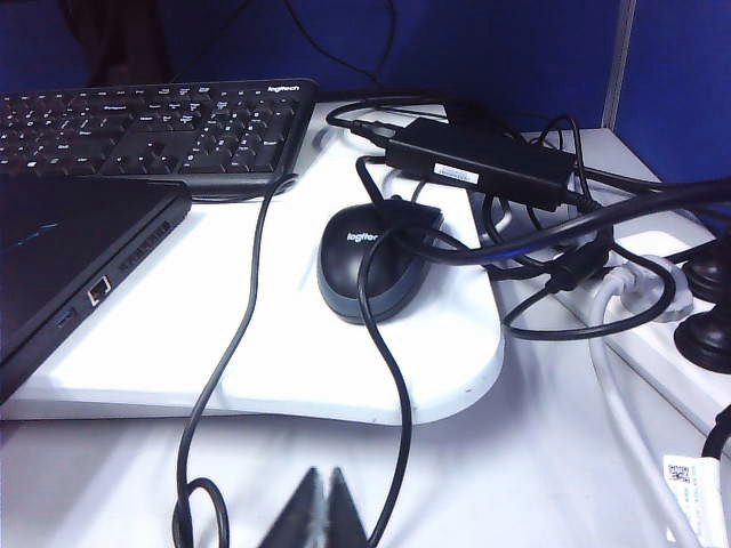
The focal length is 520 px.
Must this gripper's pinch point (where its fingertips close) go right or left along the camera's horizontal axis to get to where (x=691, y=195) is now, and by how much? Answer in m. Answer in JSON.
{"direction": "right", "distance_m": 0.108}

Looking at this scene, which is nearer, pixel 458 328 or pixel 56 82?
pixel 458 328

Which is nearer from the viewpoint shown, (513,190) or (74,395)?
(74,395)

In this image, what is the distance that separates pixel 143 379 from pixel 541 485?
0.187m

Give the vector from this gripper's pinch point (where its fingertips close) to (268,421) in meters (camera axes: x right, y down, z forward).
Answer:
(-0.045, 0.040, 0.174)

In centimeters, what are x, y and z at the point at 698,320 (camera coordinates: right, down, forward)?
(16.2, 2.4, 25.9)

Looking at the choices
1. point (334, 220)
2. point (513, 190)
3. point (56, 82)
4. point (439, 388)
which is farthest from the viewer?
point (56, 82)

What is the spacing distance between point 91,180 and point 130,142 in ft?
0.279

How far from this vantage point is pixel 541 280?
0.355 meters

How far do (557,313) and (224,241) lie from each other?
0.218 metres

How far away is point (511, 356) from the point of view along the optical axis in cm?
30.0

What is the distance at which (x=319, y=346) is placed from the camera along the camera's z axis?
24.9cm

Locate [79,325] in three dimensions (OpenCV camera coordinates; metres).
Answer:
(-0.153, 0.028, 0.272)

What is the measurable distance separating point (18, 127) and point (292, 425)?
1.315 feet

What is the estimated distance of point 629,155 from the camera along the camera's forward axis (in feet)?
1.802

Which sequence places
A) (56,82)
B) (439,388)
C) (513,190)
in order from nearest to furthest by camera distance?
(439,388) < (513,190) < (56,82)

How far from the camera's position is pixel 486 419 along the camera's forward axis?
26.4 centimetres

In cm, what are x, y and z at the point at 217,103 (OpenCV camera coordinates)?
(-13.7, -15.0, 46.3)

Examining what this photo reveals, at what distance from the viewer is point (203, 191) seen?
0.395m

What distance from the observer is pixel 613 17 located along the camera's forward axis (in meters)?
0.552

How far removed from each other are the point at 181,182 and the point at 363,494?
245 millimetres

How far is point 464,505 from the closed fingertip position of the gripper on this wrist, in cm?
15.6

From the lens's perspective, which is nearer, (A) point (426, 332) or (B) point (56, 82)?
(A) point (426, 332)

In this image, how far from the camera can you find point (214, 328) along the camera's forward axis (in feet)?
0.868

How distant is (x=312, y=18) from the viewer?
1.828ft

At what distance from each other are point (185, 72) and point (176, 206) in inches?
12.24

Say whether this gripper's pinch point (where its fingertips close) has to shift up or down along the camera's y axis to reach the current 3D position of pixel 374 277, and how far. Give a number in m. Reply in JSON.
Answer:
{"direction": "up", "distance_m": 0.034}
